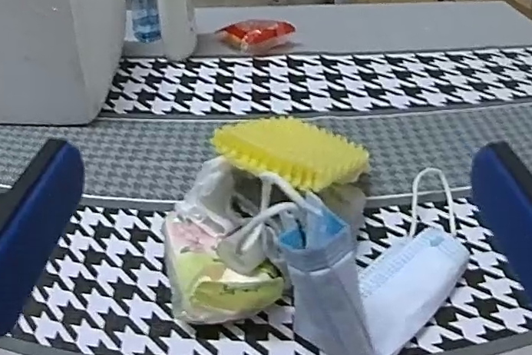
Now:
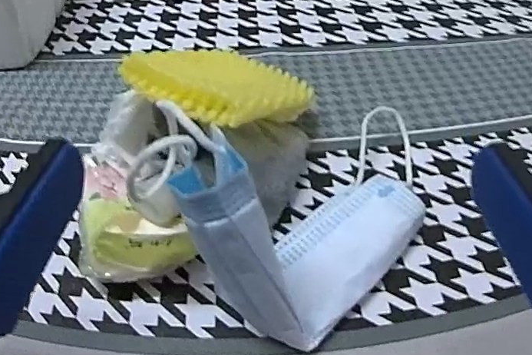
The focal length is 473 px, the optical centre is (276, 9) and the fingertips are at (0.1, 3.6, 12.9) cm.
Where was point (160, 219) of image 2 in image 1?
[245, 269]
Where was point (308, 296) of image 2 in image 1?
[375, 330]
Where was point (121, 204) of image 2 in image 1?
[209, 256]
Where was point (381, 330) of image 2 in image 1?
out of view
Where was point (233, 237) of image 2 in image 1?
[332, 283]
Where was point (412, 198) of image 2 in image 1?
[459, 247]
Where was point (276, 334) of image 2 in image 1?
out of view
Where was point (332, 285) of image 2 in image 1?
[395, 321]
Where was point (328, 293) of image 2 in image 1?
[391, 327]
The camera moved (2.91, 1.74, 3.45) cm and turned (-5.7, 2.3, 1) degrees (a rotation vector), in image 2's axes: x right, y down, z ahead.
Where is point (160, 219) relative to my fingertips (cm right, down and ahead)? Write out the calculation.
Match in image 1: (245, 269)
Lens distortion: too large to triangulate
Depth by eye ~ 19.1 cm
Right of the camera ~ -5.1 cm
Down from the camera ~ 9.3 cm
From the fingertips = (right, down, depth) - fingertips = (-5.1, 9.3, 19.1) - (0.1, 3.6, 12.9) = (-5.2, 5.7, 6.2) cm
If I closed now, would that point be between the fingertips? no
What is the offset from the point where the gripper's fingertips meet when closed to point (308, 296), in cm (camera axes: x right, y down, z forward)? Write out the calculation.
Match in image 1: (375, 330)
Lens distortion: too large to triangulate
Depth by eye ~ 16.4 cm
Right of the camera ~ 1.3 cm
Down from the camera ~ 11.5 cm
From the fingertips = (right, down, depth) - fingertips = (1.3, 11.5, 16.4) - (0.1, 3.6, 12.9) = (1.2, 7.9, 3.5) cm
If I closed now, would that point be between the fingertips? no
